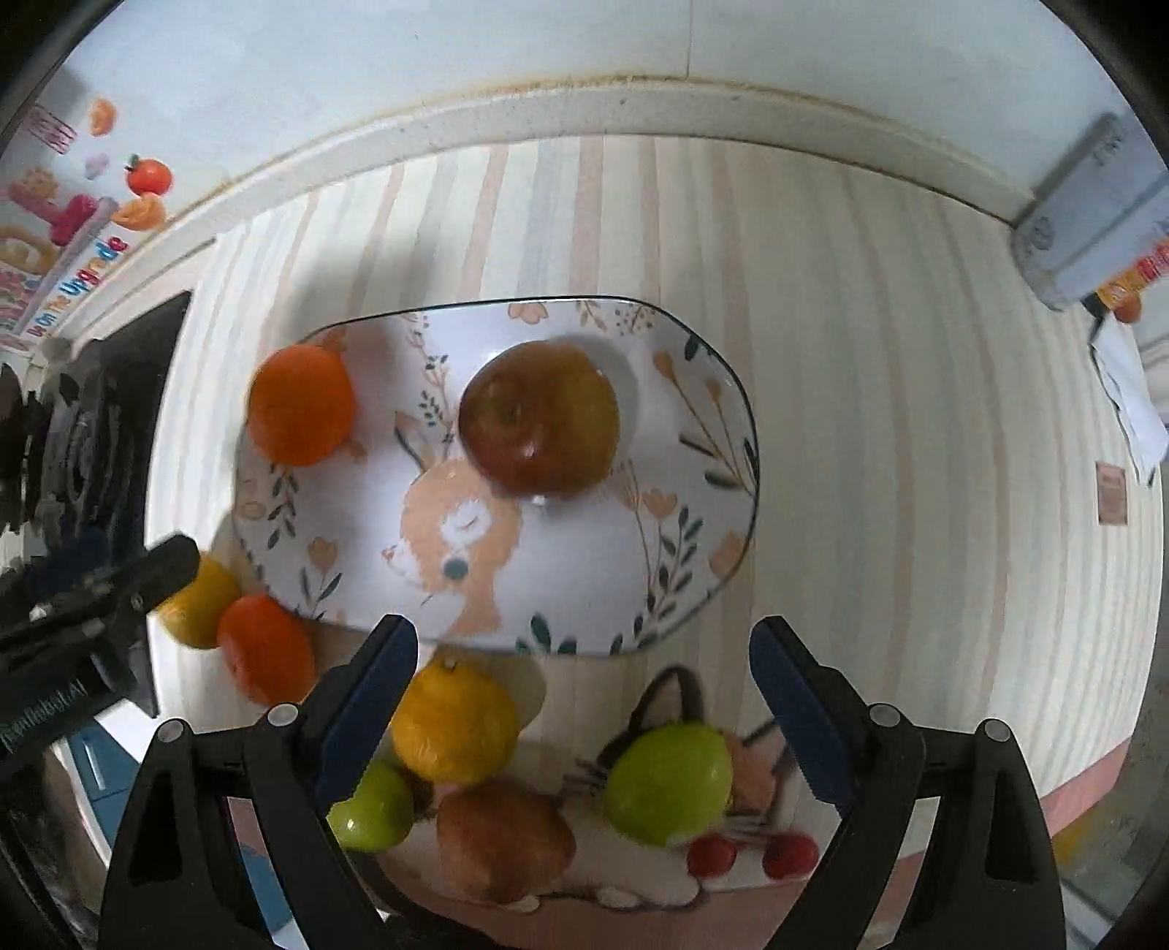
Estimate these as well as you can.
**For my lab report, what is the width of the red-brown apple @ <543, 419>? Answer in a sentence.**
The estimated width of the red-brown apple @ <543, 419> is 2.4 inches.

**Quick one: the floral plate @ <556, 556> or the yellow citrus @ <454, 720>, which is farther out from the camera? Answer in a sentence.**
Of the yellow citrus @ <454, 720> and the floral plate @ <556, 556>, the camera is farther from the floral plate.

**What depth does the camera see the brown pear @ <505, 841> at? Answer in a sentence.**
Relative to the camera, the brown pear @ <505, 841> sits at a depth of 5.8 inches.

